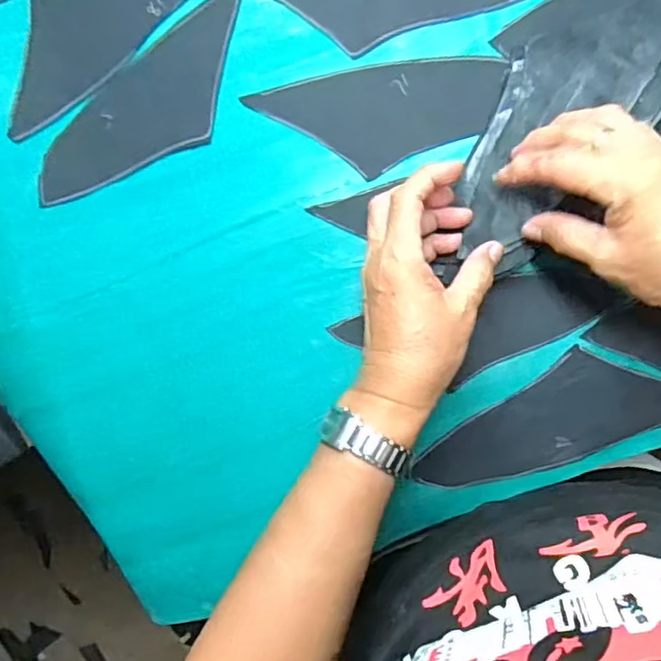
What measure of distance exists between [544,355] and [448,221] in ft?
0.401

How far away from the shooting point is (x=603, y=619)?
201mm

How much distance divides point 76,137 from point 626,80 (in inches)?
14.36

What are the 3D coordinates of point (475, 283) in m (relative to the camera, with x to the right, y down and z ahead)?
(0.086, -0.027, 0.356)

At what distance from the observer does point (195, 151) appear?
0.439m

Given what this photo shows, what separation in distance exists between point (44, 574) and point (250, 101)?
1.243 m

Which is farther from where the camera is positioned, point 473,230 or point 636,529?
point 473,230

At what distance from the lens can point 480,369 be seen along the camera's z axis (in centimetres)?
43.1

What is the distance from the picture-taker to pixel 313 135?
16.76 inches

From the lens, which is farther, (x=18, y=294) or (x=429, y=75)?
(x=18, y=294)

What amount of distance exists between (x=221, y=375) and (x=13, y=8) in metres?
0.286

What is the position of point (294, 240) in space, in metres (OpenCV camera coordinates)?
(-0.025, -0.063, 0.436)

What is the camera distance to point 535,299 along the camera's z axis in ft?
1.370

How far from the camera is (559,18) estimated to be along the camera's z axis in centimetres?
36.9

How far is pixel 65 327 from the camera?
46.1cm

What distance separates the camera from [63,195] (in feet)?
1.473

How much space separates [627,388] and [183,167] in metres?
0.347

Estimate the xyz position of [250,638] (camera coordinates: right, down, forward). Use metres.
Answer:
(-0.039, 0.151, 0.299)

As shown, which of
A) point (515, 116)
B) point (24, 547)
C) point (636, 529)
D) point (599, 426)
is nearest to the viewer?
point (636, 529)

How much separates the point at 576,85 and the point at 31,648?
1510mm

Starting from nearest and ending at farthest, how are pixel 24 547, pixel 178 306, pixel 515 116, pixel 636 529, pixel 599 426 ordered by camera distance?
pixel 636 529 < pixel 515 116 < pixel 599 426 < pixel 178 306 < pixel 24 547

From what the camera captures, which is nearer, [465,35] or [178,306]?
[465,35]

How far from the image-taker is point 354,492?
32.4 centimetres
